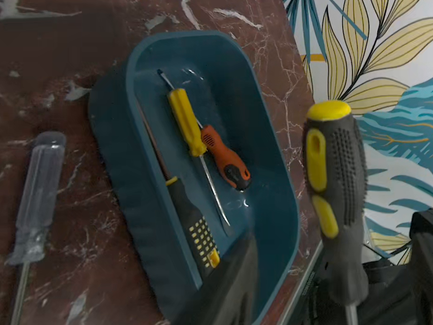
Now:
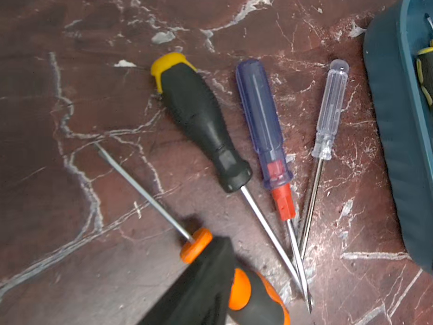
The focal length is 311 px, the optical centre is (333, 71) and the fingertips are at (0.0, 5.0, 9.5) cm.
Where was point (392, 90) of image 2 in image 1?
[127, 154]
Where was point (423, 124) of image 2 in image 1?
[162, 186]
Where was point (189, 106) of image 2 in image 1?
out of view
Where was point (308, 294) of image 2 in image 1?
out of view
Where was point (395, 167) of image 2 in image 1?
[141, 234]
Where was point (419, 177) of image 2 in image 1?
[166, 239]
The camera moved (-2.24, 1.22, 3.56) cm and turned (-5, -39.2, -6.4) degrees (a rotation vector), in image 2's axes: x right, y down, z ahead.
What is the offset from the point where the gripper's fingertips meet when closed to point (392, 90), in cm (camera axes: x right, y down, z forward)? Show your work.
Same point in image 1: (127, 154)
Lens distortion: small
With the camera's turn undone = (127, 154) rotated by (5, 39.2, 6.4) degrees = (360, 105)
Disparity in x = 360 − 392 = -32 px
Pixels from centre = 360 − 333 = 27 px
Depth = (focal length × move right − pixels from centre × move ahead) / disparity = (311 × (-2.24) − 27 × 3.56) / (-32) = (-696.64 − 96.12) / (-32) = -792.76 / (-32) = 24.8 cm
Right of the camera = (x − centre x) × depth / focal length = (392 − 333) × 24.8 / 311 = 4.7 cm
Down from the camera = (y − centre y) × depth / focal length = (90 − 71) × 24.8 / 311 = 1.5 cm
Offset = (right, down, depth) − fingertips = (4.7, 1.5, 24.8) − (0.0, 5.0, 9.5) = (4.7, -3.5, 15.3) cm
Between the fingers? no
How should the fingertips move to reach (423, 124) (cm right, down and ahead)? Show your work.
Same point in image 1: (162, 186)
Lens distortion: small
With the camera's turn undone = (162, 186) rotated by (5, 39.2, 6.4) degrees = (382, 138)
Disparity in x = 382 − 423 = -41 px
Pixels from centre = 382 − 333 = 49 px
Depth = (focal length × move right − pixels from centre × move ahead) / disparity = (311 × (-2.24) − 49 × 3.56) / (-41) = (-696.64 − 174.44) / (-41) = -871.08 / (-41) = 21.2 cm
Right of the camera ≈ 6.2 cm
Down from the camera ≈ 3.4 cm
Offset = (right, down, depth) − fingertips = (6.2, 3.4, 21.2) − (0.0, 5.0, 9.5) = (6.2, -1.6, 11.7) cm
Between the fingers? no
